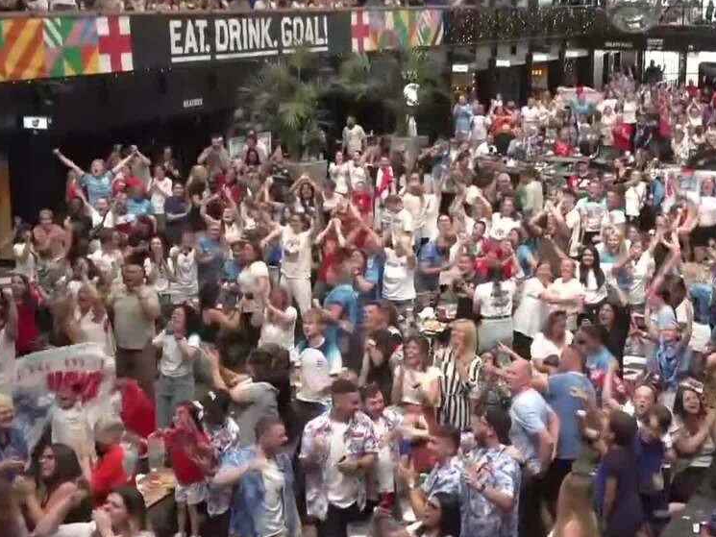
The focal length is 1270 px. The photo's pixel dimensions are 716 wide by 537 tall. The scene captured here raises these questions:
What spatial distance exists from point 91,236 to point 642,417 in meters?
6.90

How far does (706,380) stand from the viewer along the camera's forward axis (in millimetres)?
9038

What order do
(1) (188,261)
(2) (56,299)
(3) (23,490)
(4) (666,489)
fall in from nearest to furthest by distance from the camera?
(3) (23,490), (4) (666,489), (2) (56,299), (1) (188,261)

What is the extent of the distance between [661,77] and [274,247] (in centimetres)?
3180

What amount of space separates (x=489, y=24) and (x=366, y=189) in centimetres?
1727

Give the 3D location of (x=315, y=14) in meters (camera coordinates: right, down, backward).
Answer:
(-0.81, -4.87, -24.37)

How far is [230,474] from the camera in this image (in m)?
7.17

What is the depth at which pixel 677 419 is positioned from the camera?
9.31 m

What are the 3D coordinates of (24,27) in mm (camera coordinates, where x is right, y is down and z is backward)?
(-4467, -3240, -17274)

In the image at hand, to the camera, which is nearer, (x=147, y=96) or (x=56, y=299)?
(x=56, y=299)

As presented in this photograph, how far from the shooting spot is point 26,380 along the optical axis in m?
8.69

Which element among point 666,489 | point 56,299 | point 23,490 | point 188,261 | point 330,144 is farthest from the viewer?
point 330,144

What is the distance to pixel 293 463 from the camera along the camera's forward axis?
9299 millimetres

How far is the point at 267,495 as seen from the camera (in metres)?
7.12

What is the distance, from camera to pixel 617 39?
4217cm

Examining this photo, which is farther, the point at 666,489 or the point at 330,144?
the point at 330,144

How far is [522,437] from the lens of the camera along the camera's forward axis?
804 cm

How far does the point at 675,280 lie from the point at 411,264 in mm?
2961

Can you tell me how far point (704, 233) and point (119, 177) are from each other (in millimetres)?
7440

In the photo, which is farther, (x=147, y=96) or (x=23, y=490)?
(x=147, y=96)

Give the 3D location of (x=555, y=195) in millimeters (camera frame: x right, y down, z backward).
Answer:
(2512, -927, -15988)

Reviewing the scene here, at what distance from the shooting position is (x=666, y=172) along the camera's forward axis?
1852 cm

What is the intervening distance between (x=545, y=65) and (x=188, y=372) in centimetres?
3326
